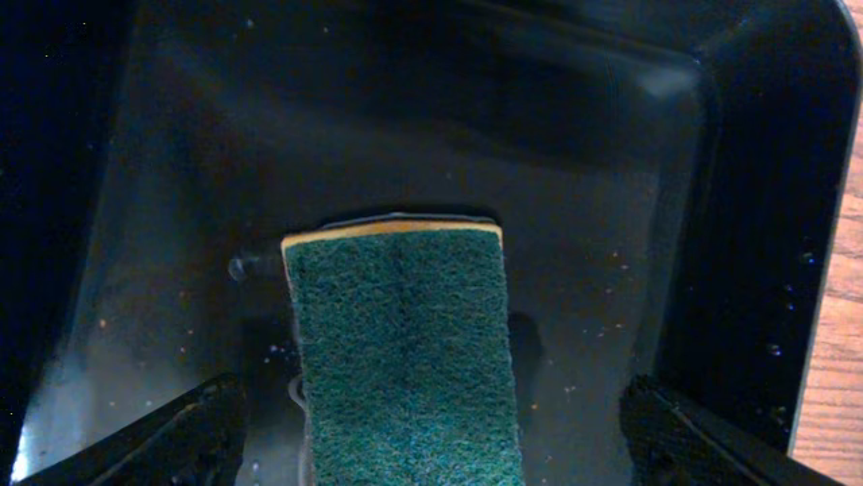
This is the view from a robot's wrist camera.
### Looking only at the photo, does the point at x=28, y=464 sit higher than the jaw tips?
no

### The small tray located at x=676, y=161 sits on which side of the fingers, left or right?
right

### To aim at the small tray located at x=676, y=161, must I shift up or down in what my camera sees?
up

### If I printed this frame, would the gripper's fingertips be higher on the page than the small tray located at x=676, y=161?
no

